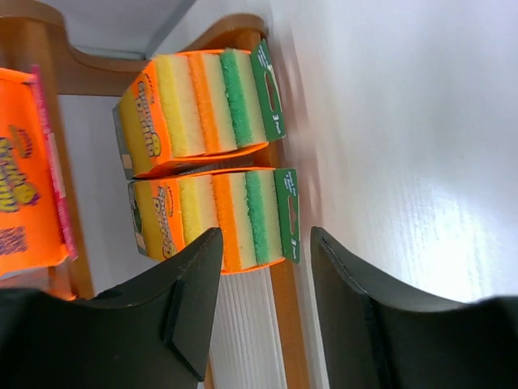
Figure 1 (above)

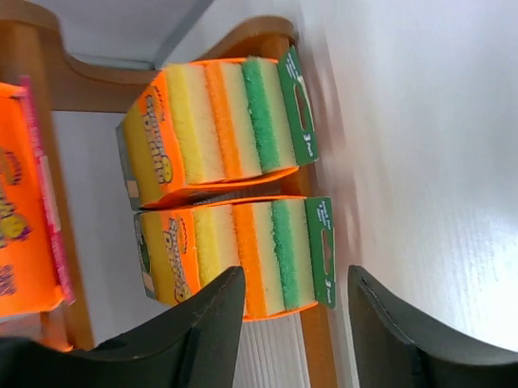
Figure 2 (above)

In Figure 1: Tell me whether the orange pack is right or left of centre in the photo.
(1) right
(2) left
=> 2
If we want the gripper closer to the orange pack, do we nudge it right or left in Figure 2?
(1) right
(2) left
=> 2
